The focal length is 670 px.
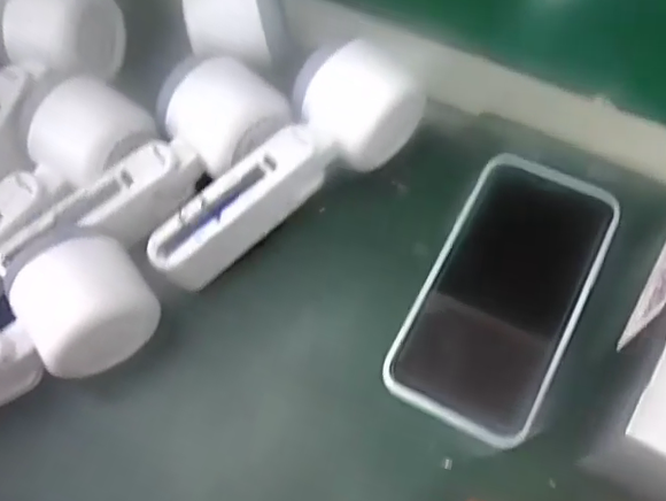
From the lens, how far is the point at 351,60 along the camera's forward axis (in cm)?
34.9

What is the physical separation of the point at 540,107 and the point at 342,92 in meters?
0.136

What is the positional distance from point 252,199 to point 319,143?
0.156 ft

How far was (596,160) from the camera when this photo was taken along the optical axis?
0.360m

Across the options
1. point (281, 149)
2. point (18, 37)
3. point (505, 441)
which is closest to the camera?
point (505, 441)

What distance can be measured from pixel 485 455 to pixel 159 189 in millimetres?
211

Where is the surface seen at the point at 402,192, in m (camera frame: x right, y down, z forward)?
(0.040, -0.033, 0.381)

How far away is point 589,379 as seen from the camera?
32.0 cm

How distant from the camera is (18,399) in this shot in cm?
33.5

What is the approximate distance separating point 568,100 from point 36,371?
340 mm

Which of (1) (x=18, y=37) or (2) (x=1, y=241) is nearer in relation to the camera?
(2) (x=1, y=241)

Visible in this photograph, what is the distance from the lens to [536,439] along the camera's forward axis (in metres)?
0.314

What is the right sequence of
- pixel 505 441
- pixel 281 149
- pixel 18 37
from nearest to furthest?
pixel 505 441, pixel 281 149, pixel 18 37

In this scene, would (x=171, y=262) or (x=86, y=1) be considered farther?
(x=86, y=1)

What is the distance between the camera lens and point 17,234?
33.9cm

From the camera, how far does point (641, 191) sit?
35.0cm

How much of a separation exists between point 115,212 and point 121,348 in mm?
70

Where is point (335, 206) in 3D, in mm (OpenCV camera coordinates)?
(2, -25, 380)

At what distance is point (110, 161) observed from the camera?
0.347 metres

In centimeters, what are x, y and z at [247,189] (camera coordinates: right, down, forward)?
(-4.4, -3.1, 34.1)

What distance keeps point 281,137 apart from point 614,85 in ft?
1.490

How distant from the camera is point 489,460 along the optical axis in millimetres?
313

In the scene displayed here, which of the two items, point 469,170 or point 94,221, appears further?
point 469,170
